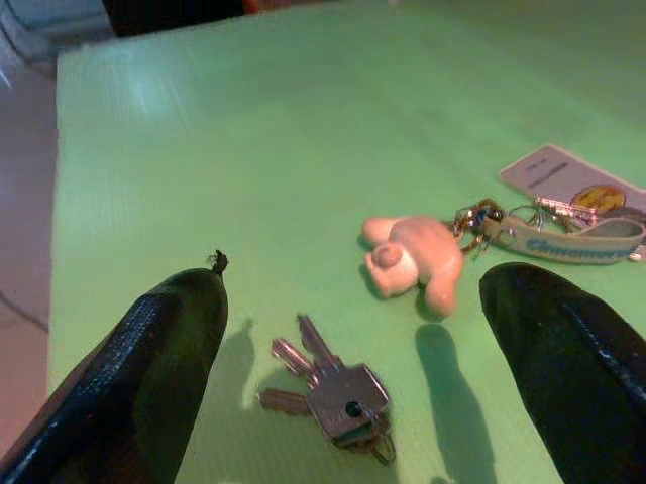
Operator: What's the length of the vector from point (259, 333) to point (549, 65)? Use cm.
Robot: 30.8 cm.
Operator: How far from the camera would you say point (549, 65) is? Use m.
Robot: 0.316 m.
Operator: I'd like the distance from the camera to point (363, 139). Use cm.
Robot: 25.0 cm.
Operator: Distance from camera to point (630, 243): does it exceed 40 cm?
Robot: No.
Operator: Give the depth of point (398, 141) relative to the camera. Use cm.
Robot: 24.9 cm.
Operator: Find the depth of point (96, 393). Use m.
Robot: 0.058 m.
